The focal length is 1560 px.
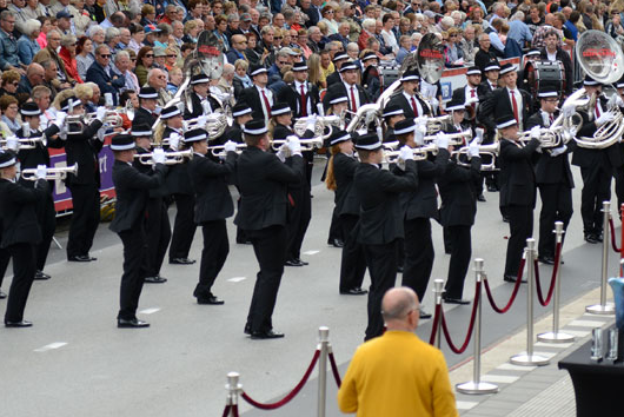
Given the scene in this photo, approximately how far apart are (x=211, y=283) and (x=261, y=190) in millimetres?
1839

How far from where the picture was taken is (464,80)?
2635cm

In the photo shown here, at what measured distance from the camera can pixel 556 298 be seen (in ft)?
48.0

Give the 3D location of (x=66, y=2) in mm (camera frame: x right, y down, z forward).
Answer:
(-3705, -3103, 23673)

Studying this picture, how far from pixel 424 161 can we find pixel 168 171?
3.32 meters

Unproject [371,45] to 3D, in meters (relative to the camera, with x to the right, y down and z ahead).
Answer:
(0.98, -2.70, 25.76)

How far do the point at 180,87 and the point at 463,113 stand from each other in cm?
367

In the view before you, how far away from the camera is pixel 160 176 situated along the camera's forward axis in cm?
1577

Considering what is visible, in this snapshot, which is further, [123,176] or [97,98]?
[97,98]

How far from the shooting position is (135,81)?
21.4 m

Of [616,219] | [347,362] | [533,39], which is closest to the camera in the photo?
[347,362]

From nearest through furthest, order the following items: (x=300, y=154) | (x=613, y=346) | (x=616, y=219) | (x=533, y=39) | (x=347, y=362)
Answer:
1. (x=613, y=346)
2. (x=347, y=362)
3. (x=300, y=154)
4. (x=616, y=219)
5. (x=533, y=39)

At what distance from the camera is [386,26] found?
27526mm

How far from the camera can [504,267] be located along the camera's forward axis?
17844mm

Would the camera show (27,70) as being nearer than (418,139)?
No

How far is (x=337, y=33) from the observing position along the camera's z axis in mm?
25872

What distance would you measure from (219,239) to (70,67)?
6.18 m

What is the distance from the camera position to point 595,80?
18676mm

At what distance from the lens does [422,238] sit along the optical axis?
49.3 ft

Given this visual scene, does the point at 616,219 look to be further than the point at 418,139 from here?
Yes

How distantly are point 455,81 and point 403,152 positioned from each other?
1193cm

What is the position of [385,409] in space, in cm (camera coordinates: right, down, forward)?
(39, 107, 829)

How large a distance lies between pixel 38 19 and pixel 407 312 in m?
15.9
